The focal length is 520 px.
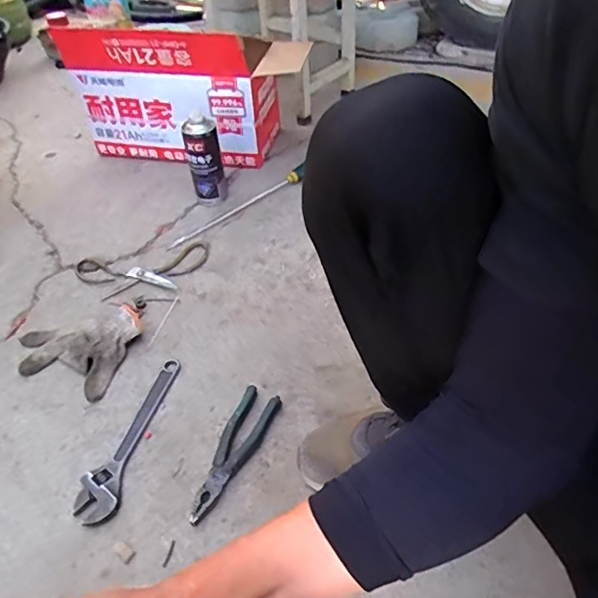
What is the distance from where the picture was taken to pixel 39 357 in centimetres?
77.5

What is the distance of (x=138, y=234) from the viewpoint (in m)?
0.994

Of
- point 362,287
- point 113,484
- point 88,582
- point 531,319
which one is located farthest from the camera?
point 113,484

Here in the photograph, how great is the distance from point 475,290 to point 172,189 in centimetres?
87.0

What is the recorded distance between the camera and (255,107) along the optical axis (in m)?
1.060

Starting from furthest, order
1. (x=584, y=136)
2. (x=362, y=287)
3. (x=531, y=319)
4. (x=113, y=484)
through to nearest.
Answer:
(x=113, y=484) > (x=362, y=287) > (x=531, y=319) > (x=584, y=136)

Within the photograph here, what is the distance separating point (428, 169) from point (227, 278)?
0.630 meters

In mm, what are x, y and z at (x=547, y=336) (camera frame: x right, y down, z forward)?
(141, 21, 296)

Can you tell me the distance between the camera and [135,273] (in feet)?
2.933

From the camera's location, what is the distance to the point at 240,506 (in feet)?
2.063

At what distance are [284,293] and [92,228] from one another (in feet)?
1.374

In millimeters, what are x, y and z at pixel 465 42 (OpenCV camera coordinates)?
(489, -756, 1539)

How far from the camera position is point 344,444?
0.631 metres

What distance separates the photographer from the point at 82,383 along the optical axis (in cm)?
75.6

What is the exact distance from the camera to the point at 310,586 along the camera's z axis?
33.8cm

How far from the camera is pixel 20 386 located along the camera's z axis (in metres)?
0.748

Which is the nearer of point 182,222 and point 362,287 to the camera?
point 362,287

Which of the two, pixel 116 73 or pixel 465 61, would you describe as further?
pixel 465 61

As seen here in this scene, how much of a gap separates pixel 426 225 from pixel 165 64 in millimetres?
904

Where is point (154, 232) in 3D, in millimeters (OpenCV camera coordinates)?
(-274, -126, 993)

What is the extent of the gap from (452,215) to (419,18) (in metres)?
1.548

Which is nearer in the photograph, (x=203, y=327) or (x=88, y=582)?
(x=88, y=582)

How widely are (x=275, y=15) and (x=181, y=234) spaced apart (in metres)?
0.725
